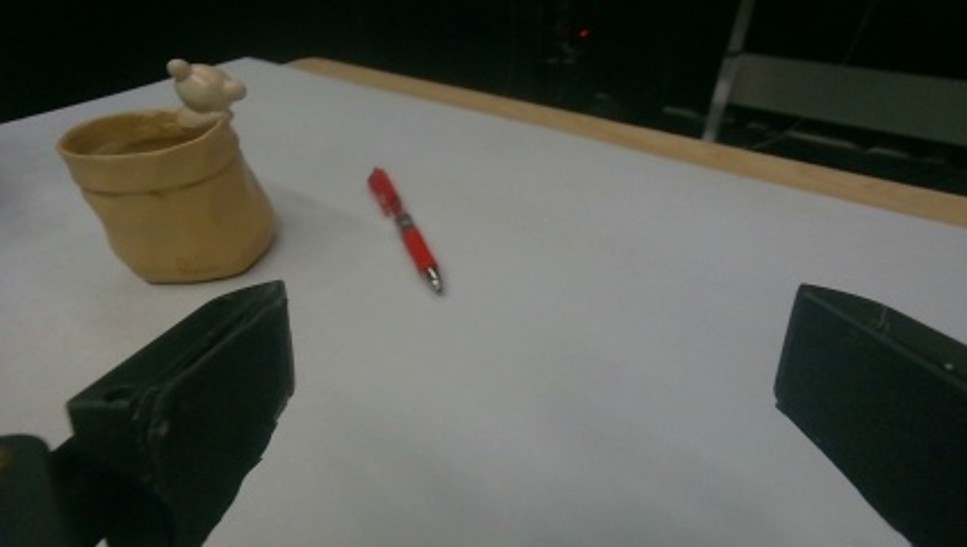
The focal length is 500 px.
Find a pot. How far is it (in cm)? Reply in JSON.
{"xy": [172, 206], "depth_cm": 24.1}
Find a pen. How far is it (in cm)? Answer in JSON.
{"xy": [407, 229], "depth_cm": 29.9}
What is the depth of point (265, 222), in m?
0.29
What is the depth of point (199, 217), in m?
0.25
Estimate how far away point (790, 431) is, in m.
0.20
